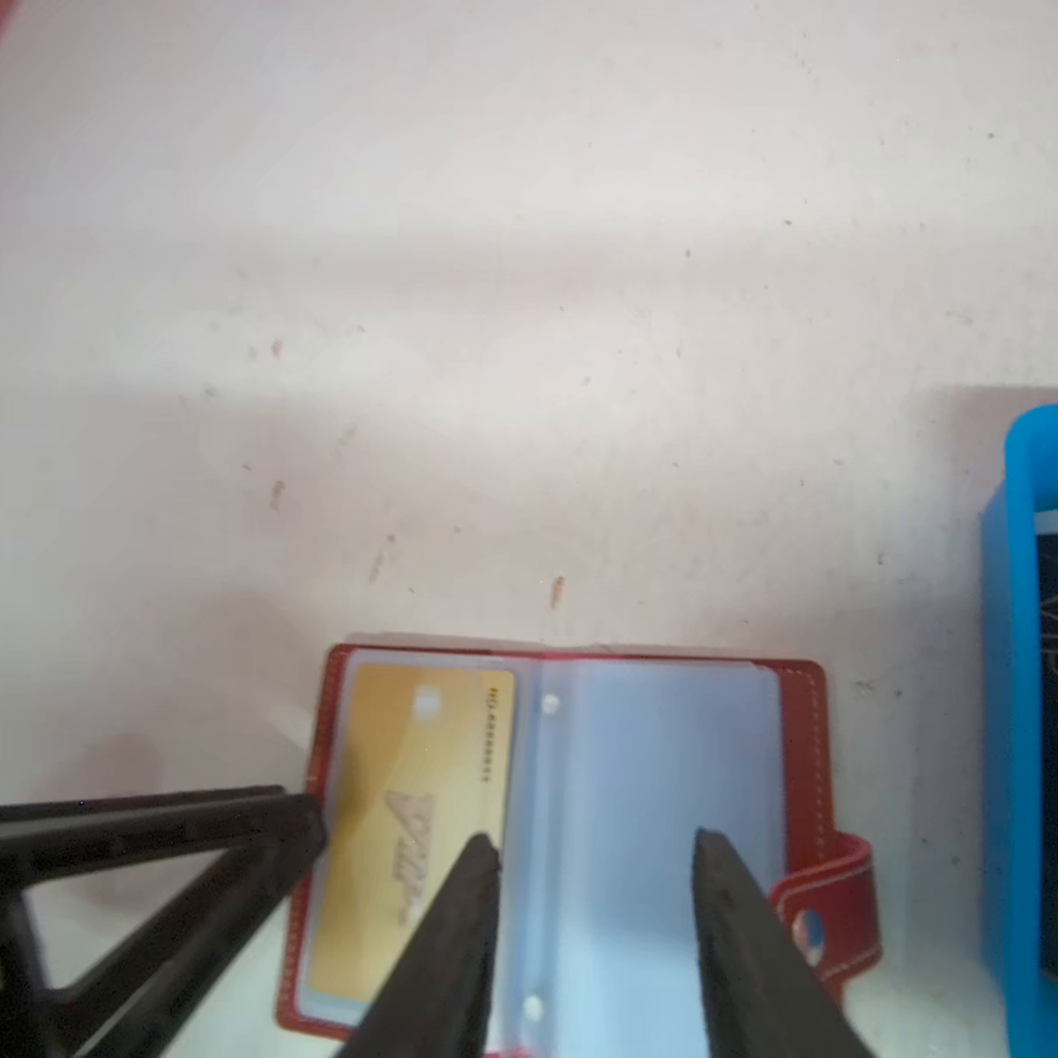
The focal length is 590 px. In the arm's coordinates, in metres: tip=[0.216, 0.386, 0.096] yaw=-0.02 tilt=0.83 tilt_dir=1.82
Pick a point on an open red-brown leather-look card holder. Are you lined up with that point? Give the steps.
Open red-brown leather-look card holder: pixel (657, 750)
Going straight down, the gripper lands at: (660, 809)
Offset right in the picture ~ 0.000 m
Offset up in the picture ~ 0.014 m
Picture right, in the arm's axes = (cos(yaw), sin(yaw)) = (cos(-0.02), sin(-0.02)) = (1.000, -0.020)
Picture up, in the arm's axes = (-sin(yaw), cos(yaw)) = (0.020, 1.000)
Move = offset right * picture right + offset up * picture up = 0.000 * (1.000, -0.020) + 0.014 * (0.020, 1.000) = (0.000, 0.014) m
New position = tip + move = (0.216, 0.386) + (0.000, 0.014) = (0.216, 0.400) m
Length of the move = sqrt(0.000**2 + 0.014**2) = 0.014 m
Lined up (within 0.02 m)? 0.014 < 0.02, so yes
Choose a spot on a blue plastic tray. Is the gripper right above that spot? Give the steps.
Blue plastic tray: pixel (1014, 733)
Going straight down, the gripper lands at: (660, 809)
Offset right in the picture ~ 0.079 m
Offset up in the picture ~ 0.018 m
Picture right, in the arm's axes = (cos(yaw), sin(yaw)) = (cos(-0.02), sin(-0.02)) = (1.000, -0.020)
Picture up, in the arm's axes = (-sin(yaw), cos(yaw)) = (0.020, 1.000)
Move = offset right * picture right + offset up * picture up = 0.079 * (1.000, -0.020) + 0.018 * (0.020, 1.000) = (0.079, 0.016) m
New position = tip + move = (0.216, 0.386) + (0.079, 0.016) = (0.295, 0.402) m
Length of the move = sqrt(0.079**2 + 0.016**2) = 0.081 m
Lined up (within 0.02 m)? 0.081 >= 0.02, so no
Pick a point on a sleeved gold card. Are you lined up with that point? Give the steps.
Sleeved gold card: pixel (399, 733)
Going straight down, the gripper lands at: (660, 809)
Offset right in the picture ~ -0.078 m
Offset up in the picture ~ 0.019 m
Picture right, in the arm's axes = (cos(yaw), sin(yaw)) = (cos(-0.02), sin(-0.02)) = (1.000, -0.020)
Picture up, in the arm's axes = (-sin(yaw), cos(yaw)) = (0.020, 1.000)
Move = offset right * picture right + offset up * picture up = -0.078 * (1.000, -0.020) + 0.019 * (0.020, 1.000) = (-0.078, 0.021) m
New position = tip + move = (0.216, 0.386) + (-0.078, 0.021) = (0.138, 0.407) m
Length of the move = sqrt((-0.078)**2 + 0.021**2) = 0.081 m
Lined up (within 0.02 m)? 0.081 >= 0.02, so no
